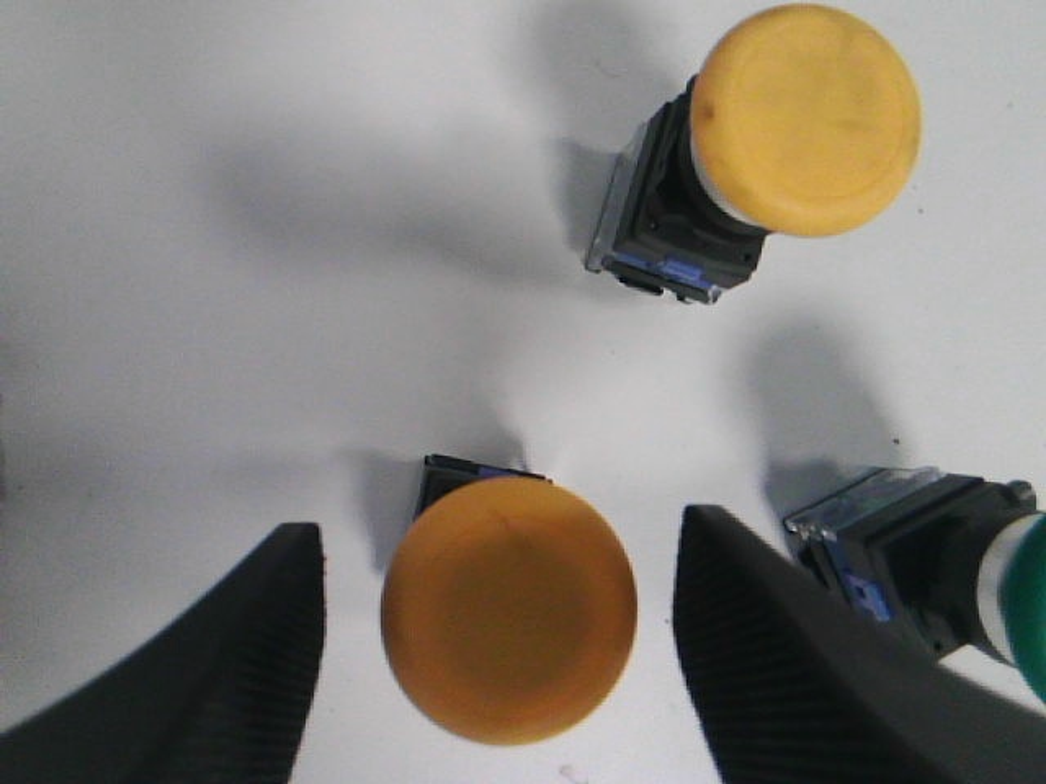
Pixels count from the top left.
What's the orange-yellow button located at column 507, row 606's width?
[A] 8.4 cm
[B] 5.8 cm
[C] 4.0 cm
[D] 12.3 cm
C
